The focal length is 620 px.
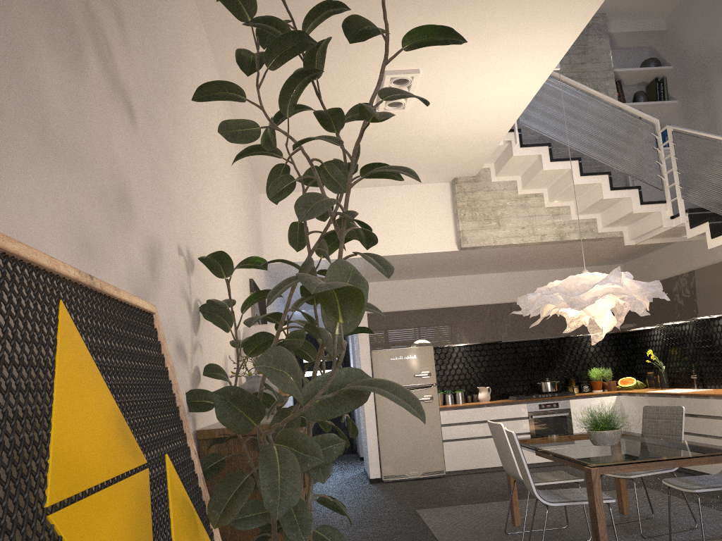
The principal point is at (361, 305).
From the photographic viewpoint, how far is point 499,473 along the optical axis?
26.4ft

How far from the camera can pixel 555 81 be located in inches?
253

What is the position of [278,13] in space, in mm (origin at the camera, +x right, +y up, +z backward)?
(-494, 1752, -3754)

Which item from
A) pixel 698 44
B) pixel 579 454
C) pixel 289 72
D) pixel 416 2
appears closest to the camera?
pixel 416 2

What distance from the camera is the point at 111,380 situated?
1333 mm

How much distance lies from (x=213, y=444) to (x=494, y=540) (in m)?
3.00

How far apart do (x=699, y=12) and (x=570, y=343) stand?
14.6 ft

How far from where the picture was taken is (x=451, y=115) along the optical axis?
5434 mm

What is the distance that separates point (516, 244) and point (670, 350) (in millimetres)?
2820

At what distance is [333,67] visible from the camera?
14.6 ft

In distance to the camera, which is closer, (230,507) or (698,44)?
(230,507)

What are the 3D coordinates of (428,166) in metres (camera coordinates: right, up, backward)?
(0.72, 1.49, -6.72)

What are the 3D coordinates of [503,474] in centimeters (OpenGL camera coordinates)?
(180, -215, -792)

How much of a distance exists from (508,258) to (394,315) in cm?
173

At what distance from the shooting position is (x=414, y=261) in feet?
25.3

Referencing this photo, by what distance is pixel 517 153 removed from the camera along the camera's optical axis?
6352 millimetres

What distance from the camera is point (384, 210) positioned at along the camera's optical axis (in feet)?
23.8

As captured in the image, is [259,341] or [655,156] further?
[655,156]

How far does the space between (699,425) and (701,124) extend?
344cm

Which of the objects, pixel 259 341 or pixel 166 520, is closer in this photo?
pixel 166 520

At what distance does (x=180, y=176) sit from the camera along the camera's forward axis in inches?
110

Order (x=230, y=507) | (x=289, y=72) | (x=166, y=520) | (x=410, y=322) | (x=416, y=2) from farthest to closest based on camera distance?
(x=410, y=322) → (x=289, y=72) → (x=416, y=2) → (x=230, y=507) → (x=166, y=520)

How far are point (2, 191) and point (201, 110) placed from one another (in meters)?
2.51
